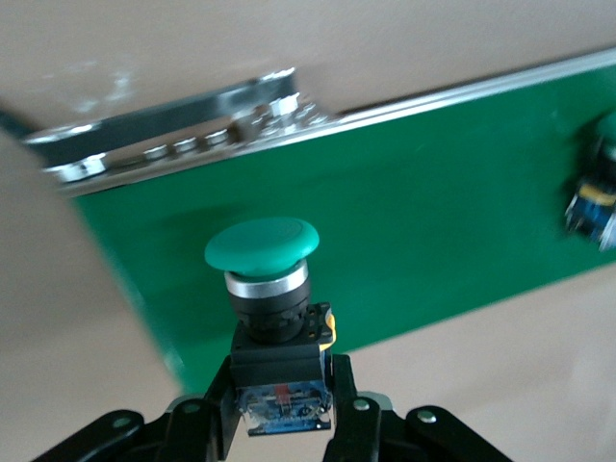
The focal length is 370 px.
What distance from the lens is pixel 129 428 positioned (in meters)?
0.10

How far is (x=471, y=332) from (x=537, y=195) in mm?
208

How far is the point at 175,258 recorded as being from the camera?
19.2cm

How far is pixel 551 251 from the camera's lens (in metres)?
0.25

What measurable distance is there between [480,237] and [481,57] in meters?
0.13

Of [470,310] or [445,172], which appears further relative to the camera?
[470,310]

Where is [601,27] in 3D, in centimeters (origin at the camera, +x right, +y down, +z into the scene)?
(20.8, -14.9, 26.7)

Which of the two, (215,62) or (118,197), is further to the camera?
(215,62)

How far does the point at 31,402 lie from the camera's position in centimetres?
29.4

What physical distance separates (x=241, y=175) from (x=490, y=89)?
0.14 meters

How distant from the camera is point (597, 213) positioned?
231 millimetres

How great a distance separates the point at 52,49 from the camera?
19.5 centimetres

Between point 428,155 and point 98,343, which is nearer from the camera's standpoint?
point 428,155

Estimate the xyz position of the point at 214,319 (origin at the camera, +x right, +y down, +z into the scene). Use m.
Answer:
(-0.056, 0.048, 0.215)

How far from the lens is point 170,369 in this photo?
0.748 ft

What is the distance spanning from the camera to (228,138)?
0.18m

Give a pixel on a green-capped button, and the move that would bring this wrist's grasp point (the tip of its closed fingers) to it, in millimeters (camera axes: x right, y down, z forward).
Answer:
(262, 245), offset (-6, -59, -35)

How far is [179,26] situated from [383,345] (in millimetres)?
310
